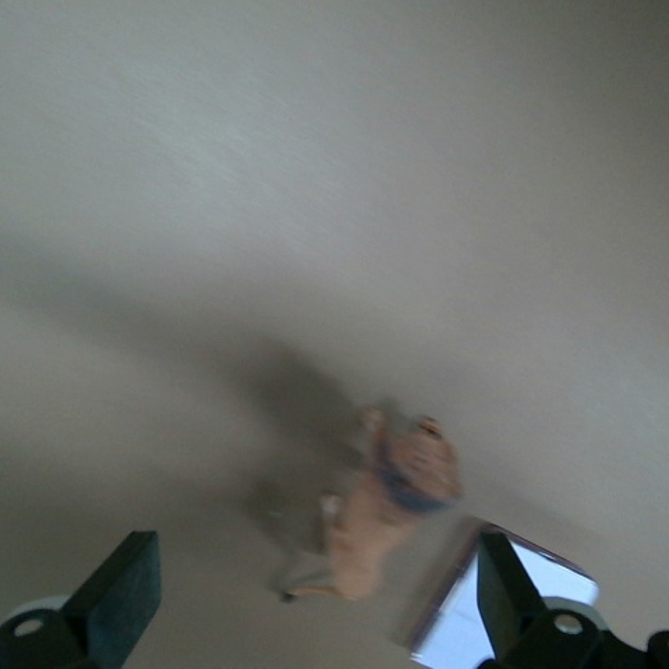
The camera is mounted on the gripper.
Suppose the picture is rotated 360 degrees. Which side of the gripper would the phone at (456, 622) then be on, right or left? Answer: right
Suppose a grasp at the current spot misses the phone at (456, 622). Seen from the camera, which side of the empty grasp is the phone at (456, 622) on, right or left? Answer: right
